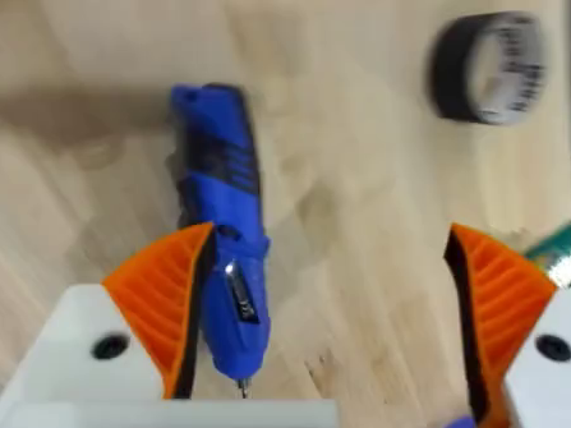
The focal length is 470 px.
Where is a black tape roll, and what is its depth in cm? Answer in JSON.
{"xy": [509, 27], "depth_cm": 36.2}
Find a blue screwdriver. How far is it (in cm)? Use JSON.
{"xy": [219, 187], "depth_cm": 28.7}
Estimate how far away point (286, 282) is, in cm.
37.5
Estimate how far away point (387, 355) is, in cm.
45.6
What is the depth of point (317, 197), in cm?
36.6
